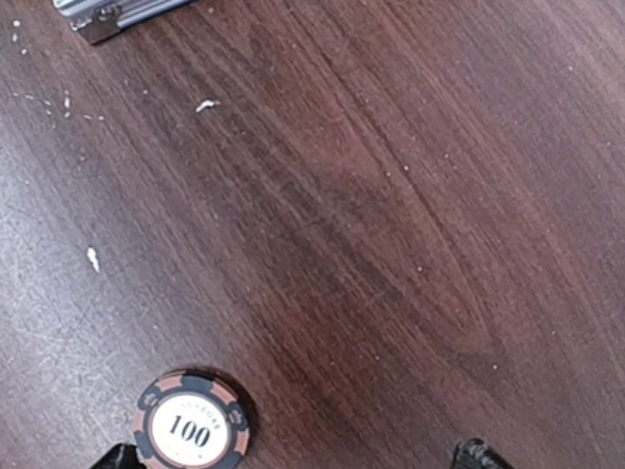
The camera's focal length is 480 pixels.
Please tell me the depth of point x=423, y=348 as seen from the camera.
Around 16.2 cm.
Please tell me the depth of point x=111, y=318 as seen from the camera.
Around 15.5 cm.
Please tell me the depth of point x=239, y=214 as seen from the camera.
Around 16.3 cm.
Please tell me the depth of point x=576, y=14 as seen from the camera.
Around 18.3 cm.
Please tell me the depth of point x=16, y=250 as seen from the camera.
Around 15.5 cm.
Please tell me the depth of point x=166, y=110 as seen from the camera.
Around 16.4 cm.
